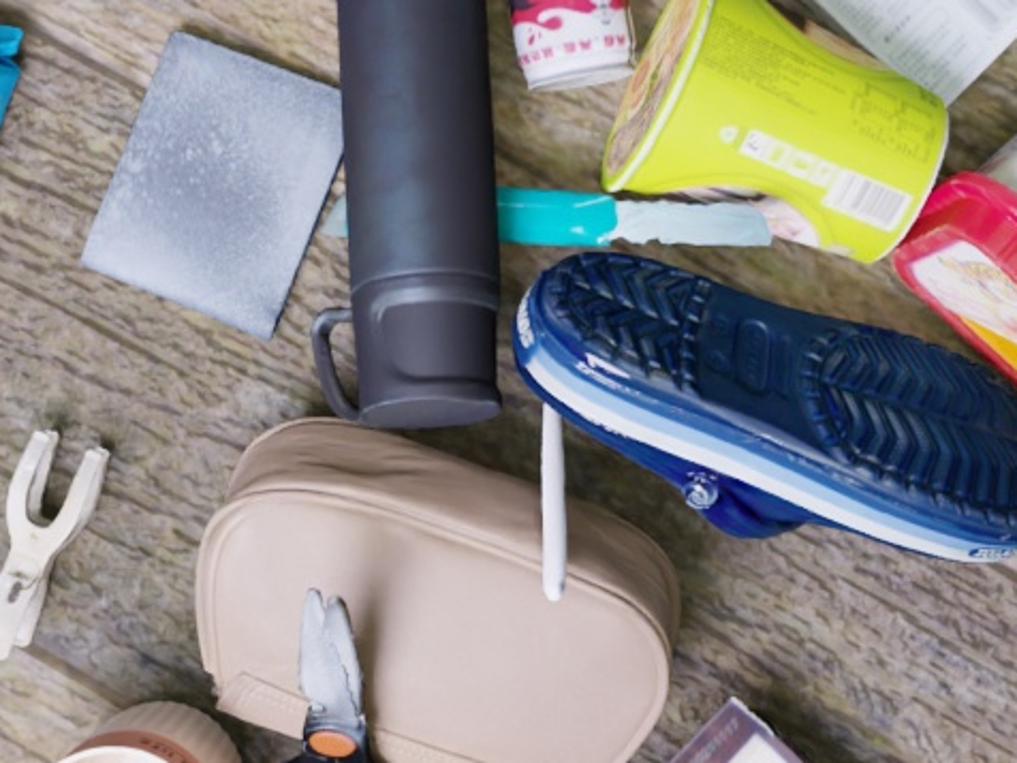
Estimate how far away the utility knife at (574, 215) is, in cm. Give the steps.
Opposite edges: (328, 217), (767, 217)
True size parallel to the image plane ≈ 19.1 cm
Apparent size = 767 - 328 = 439 px
Focal length ≈ 1960 px
Distance = focal length × true size / apparent size = 1960 × 19.1 / 439 = 85.3 cm
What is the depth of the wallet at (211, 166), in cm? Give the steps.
Opposite edges: (269, 64), (172, 302)
True size parallel to the image plane ≈ 11.9 cm
Apparent size = √((269 - 172)² + (302 - 64)²) = 257 px
Distance = focal length × true size / apparent size = 1960 × 11.9 / 257 = 90.8 cm
